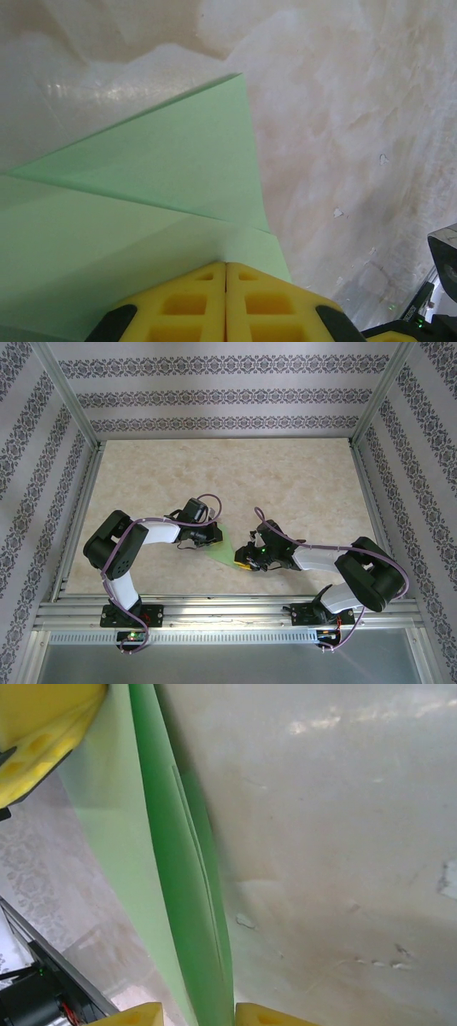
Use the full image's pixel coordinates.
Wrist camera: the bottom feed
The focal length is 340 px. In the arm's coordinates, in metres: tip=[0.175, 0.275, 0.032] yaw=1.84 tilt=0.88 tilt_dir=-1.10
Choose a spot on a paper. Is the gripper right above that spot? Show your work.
Paper: at (181, 897)
Where the gripper would land: (209, 1012)
Offset right in the picture ≈ -0.018 m
Offset up in the picture ≈ 0.028 m
Picture right, in the arm's axes = (cos(yaw), sin(yaw)) = (cos(1.84), sin(1.84)) = (-0.266, 0.964)
Picture up, in the arm's axes = (-sin(yaw), cos(yaw)) = (-0.964, -0.266)
Move = offset right * picture right + offset up * picture up = -0.018 * (-0.266, 0.964) + 0.028 * (-0.964, -0.266) = (-0.022, -0.025) m
Goal = tip + move = (0.175, 0.275) + (-0.022, -0.025) = (0.153, 0.250) m
Length of the move = sqrt((-0.022)^2 + (-0.025)^2) = 0.033 m
Lined up (within 0.02 m)? 0.033 >= 0.02, so no
